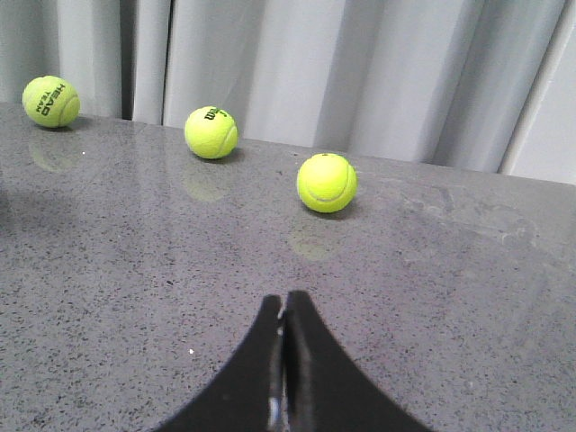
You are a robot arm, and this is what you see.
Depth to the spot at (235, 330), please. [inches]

12.7 in.

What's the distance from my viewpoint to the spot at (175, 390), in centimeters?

27.2 cm.

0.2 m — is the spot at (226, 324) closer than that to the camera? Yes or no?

No.

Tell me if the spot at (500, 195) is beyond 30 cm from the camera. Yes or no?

Yes.

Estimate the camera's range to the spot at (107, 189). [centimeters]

47.6 cm.

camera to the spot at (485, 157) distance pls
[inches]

27.4 in.

